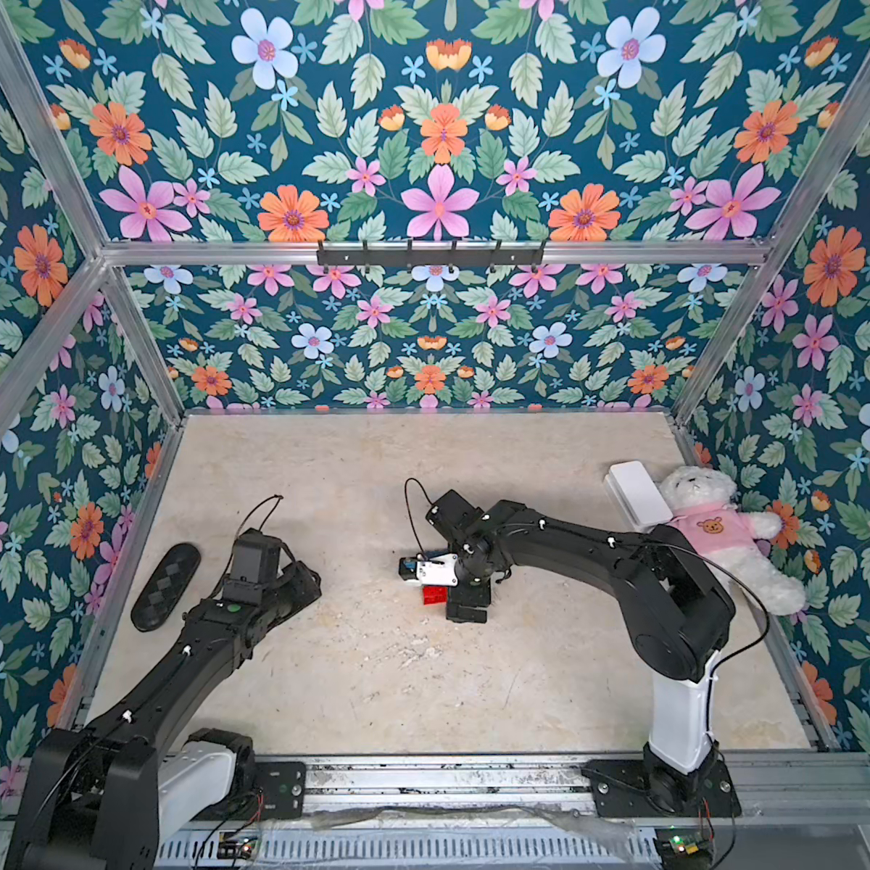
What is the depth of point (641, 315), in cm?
107.1
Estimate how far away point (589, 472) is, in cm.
111.9
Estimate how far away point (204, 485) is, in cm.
110.4
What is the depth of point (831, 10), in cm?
70.2
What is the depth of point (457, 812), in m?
0.734
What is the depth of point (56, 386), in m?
0.868
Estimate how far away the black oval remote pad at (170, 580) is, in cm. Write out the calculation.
Opposite edges: (148, 617), (193, 544)
Real span ~ 14.3 cm
Span in pixels = sqrt((193 - 148)**2 + (617 - 544)**2) = 86 px
Focal length ~ 530 px
Distance from the camera = focal length * real span / span in pixels = 530 * 14.3 / 86 = 88.1 cm
